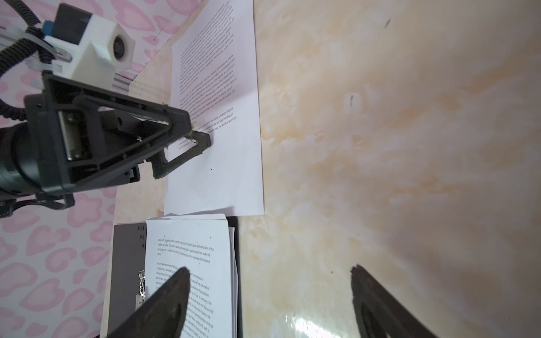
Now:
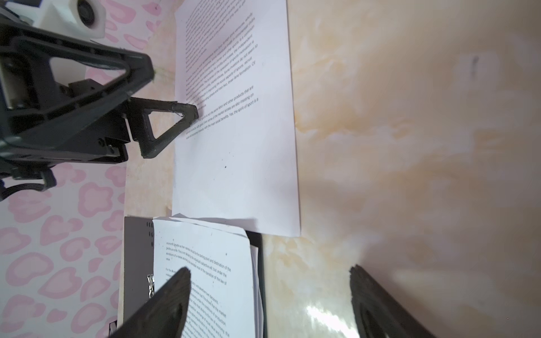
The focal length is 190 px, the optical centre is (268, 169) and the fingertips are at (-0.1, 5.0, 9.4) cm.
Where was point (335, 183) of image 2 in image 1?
[285, 173]
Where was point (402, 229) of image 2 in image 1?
[321, 198]
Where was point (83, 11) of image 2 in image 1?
[116, 47]
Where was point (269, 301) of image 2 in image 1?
[242, 269]
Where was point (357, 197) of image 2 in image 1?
[297, 181]
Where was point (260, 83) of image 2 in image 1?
[238, 106]
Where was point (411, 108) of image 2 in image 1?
[324, 123]
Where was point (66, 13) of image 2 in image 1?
[103, 51]
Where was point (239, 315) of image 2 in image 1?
[219, 285]
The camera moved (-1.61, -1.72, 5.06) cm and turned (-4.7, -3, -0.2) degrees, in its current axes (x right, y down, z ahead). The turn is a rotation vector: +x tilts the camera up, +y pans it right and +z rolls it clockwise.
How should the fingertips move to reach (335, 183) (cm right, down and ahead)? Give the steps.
Same point in image 1: (285, 173)
Lens distortion: small
With the camera's turn undone = (285, 173) rotated by (4.7, 3, 0.2) degrees = (295, 157)
Parallax in x = 295 - 335 = -40 px
Pixels from centre = 295 - 268 = 27 px
Depth = (focal length * move right - pixels from centre * move ahead) / parallax = (190 * (-1.61) - 27 * 5.06) / (-40) = (-305.9 - 136.62) / (-40) = -442.52 / (-40) = 11.1 cm
Right of the camera = (x - centre x) * depth / focal length = (335 - 268) * 11.1 / 190 = 3.9 cm
Down from the camera = (y - centre y) * depth / focal length = (183 - 169) * 11.1 / 190 = 0.8 cm
From the fingertips = (right, down, depth) - fingertips = (3.9, 0.8, 11.1) - (-0.1, 5.0, 9.4) = (4.0, -4.2, 1.7) cm
If I closed now, would that point be between the fingertips? no
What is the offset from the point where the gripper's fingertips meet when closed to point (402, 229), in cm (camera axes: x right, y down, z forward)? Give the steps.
Same point in image 1: (321, 198)
Lens distortion: small
With the camera's turn undone = (321, 198) rotated by (4.7, 3, 0.2) degrees = (331, 183)
Parallax in x = 331 - 402 = -71 px
Pixels from centre = 331 - 268 = 63 px
Depth = (focal length * move right - pixels from centre * move ahead) / parallax = (190 * (-1.61) - 63 * 5.06) / (-71) = (-305.9 - 318.78) / (-71) = -624.68 / (-71) = 8.8 cm
Right of the camera ~ 6.2 cm
Down from the camera ~ 2.6 cm
From the fingertips = (right, down, depth) - fingertips = (6.2, 2.6, 8.8) - (-0.1, 5.0, 9.4) = (6.3, -2.4, -0.6) cm
If I closed now, would that point be between the fingertips? no
